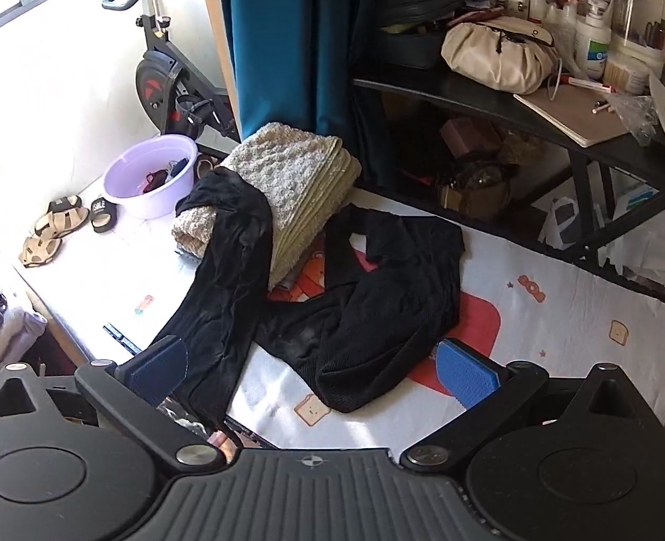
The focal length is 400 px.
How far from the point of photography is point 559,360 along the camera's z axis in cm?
53.8

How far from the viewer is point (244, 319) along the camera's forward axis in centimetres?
61.1

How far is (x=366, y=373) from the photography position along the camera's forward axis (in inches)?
21.50

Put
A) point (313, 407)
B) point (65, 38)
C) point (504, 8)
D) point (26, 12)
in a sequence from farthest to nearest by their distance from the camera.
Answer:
point (65, 38), point (26, 12), point (504, 8), point (313, 407)

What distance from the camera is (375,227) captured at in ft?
2.396

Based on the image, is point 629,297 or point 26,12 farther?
point 26,12

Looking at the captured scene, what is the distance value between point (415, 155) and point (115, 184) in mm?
1302

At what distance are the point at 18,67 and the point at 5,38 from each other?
0.526 ft

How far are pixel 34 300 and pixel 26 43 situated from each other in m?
1.456

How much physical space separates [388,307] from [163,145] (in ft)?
4.815

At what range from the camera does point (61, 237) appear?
145.8 centimetres

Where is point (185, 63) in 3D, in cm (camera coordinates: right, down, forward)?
(-57.7, -81.5, 132.7)

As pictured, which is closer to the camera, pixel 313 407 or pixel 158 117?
pixel 313 407

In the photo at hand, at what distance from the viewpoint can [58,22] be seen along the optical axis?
3.904 feet

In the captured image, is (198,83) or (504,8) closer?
(504,8)

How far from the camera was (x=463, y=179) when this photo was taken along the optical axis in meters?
0.914

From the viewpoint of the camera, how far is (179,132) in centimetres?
164.4

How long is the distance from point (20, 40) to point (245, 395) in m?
1.782

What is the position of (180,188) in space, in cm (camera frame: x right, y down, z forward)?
(-61.9, -33.0, 150.1)

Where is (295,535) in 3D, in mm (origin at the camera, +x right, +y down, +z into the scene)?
(-4, 36, 45)

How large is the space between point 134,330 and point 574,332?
0.750m

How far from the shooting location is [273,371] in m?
0.577

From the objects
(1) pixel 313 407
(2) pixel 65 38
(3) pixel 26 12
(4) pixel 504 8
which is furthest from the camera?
(2) pixel 65 38
